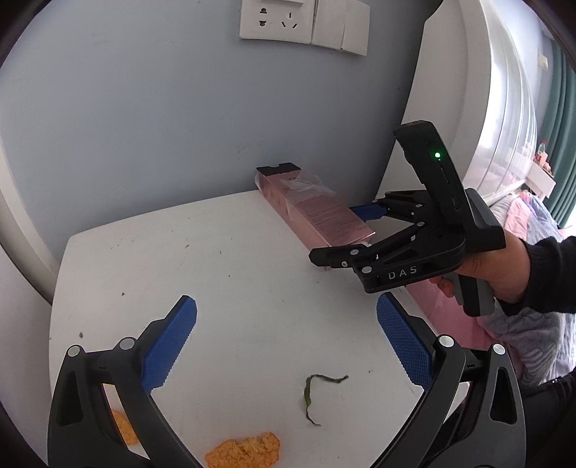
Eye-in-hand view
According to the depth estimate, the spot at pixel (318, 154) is 0.326 m from the camera.
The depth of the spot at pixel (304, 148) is 0.309 m.
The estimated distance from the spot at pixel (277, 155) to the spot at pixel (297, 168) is 0.034 m.
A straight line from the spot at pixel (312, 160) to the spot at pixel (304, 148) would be 0.028 m long.
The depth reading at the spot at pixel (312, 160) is 0.330 m.
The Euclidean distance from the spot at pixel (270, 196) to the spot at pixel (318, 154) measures 0.107 m.
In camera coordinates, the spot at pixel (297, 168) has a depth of 0.309 m.
